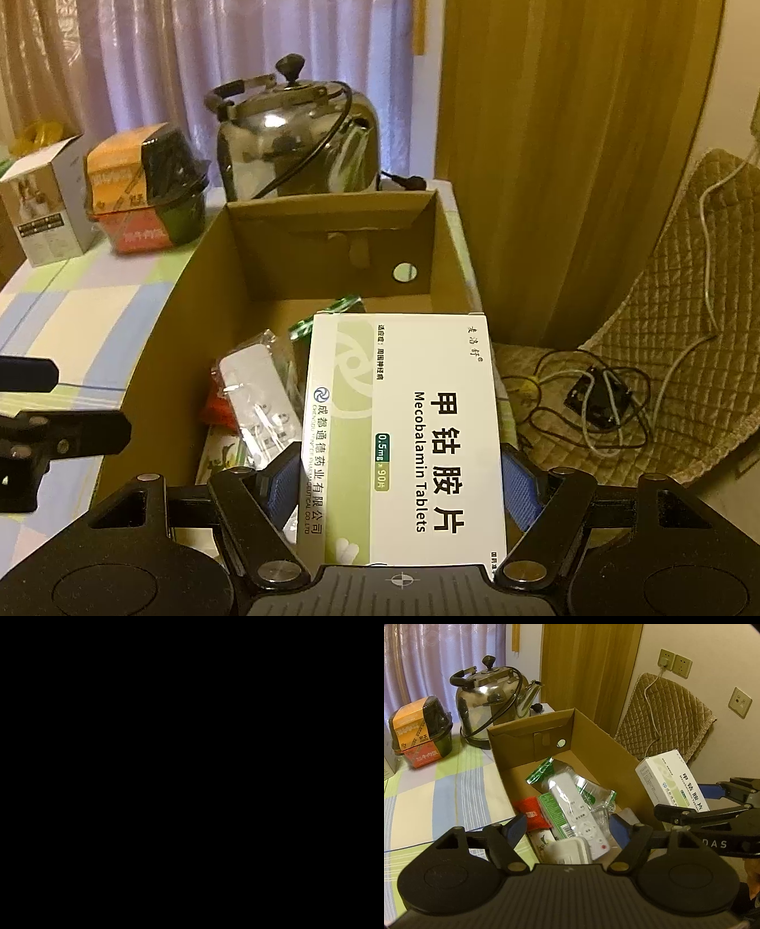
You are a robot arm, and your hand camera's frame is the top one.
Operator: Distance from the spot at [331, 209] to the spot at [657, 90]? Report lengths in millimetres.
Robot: 625 mm
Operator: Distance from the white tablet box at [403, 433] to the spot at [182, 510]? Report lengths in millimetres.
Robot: 72 mm
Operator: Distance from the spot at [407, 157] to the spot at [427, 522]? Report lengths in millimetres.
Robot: 1526 mm
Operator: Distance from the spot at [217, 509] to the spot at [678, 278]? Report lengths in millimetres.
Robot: 765 mm
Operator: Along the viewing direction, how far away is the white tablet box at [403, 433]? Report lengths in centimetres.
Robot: 12.8 cm
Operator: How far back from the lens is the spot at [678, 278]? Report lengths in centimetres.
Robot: 59.8 cm
